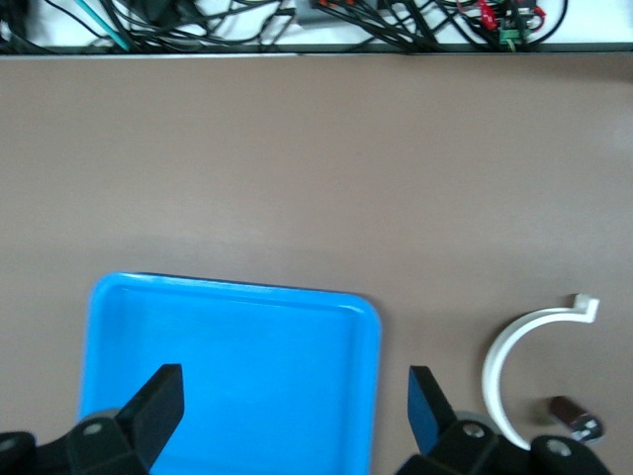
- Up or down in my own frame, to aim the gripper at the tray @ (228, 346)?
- In the gripper's own frame, pointing straight at the tray @ (228, 346) requires the gripper to move down.
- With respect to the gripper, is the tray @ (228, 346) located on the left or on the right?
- With the gripper as reference, the tray @ (228, 346) sits to the left.
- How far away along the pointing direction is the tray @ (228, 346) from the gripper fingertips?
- The remaining forward travel before the fingers are even with the tray @ (228, 346) is 28 cm.
